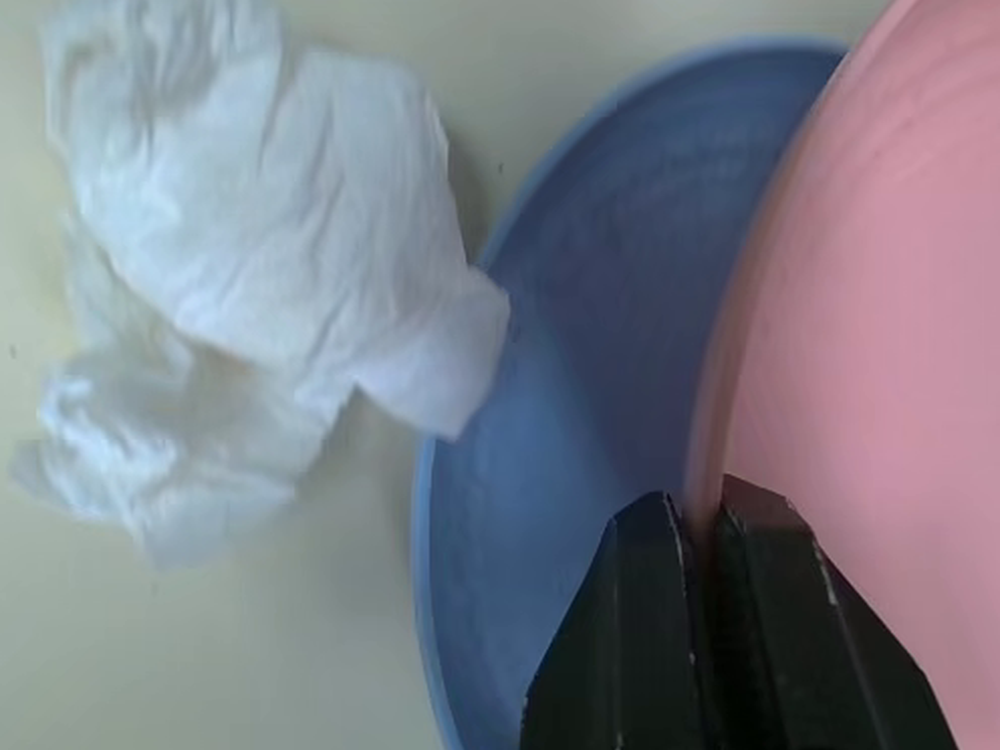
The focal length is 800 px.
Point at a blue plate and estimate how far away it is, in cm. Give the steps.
Location: (619, 240)
Edge pixels: (443, 742), (700, 55)
Apparent size = √((700 - 443)² + (742 - 55)²) = 733 px
Actual size ≈ 14.9 cm
Depth = focal length · actual size / apparent size = 800 · 14.9 / 733 = 16.3 cm
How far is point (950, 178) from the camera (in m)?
0.127
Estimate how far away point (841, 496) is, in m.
0.117
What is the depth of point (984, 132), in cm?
12.9
